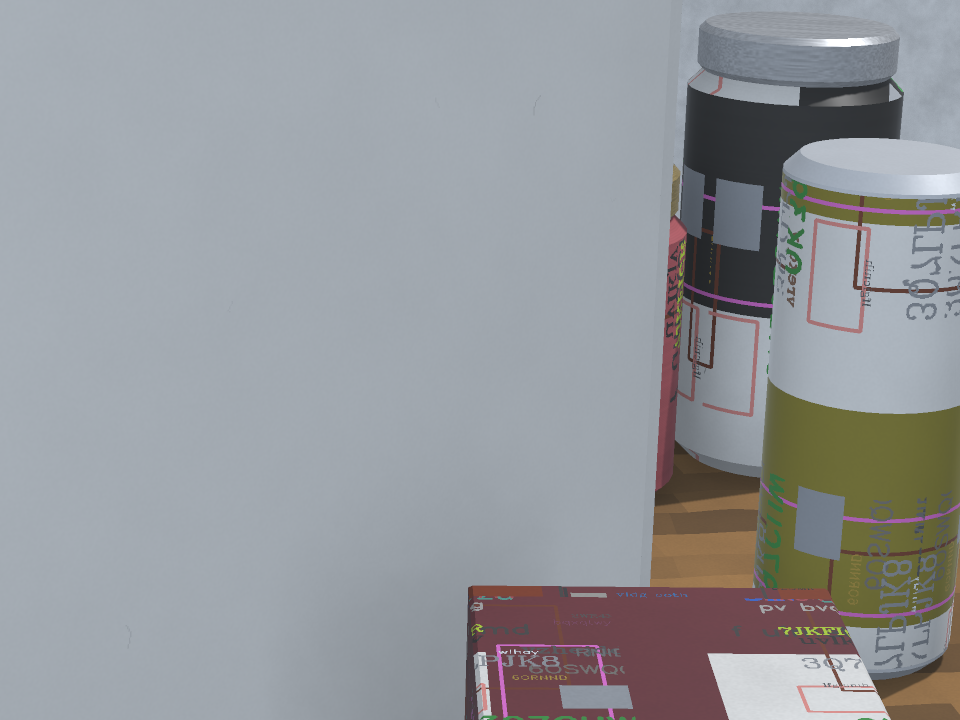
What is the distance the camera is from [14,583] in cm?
36.3

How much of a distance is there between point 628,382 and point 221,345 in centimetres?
10.9

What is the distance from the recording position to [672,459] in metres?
0.659

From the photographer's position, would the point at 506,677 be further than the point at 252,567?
No

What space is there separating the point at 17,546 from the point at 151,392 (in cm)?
3.6

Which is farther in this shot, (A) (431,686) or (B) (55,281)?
(A) (431,686)

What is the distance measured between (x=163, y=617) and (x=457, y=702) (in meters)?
0.082

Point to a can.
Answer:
(867, 394)

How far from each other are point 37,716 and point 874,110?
366mm

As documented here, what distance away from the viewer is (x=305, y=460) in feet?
1.307

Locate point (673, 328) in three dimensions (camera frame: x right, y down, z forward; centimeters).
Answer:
(6.0, -1.0, 63.8)

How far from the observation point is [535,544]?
446mm

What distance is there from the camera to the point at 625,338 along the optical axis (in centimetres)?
44.8

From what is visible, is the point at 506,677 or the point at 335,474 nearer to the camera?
the point at 506,677

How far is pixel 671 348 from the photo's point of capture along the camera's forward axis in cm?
63.9

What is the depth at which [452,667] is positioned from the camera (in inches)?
17.27

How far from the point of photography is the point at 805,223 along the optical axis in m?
0.510

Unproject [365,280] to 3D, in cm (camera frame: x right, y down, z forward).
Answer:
(-2.2, -1.5, 39.7)
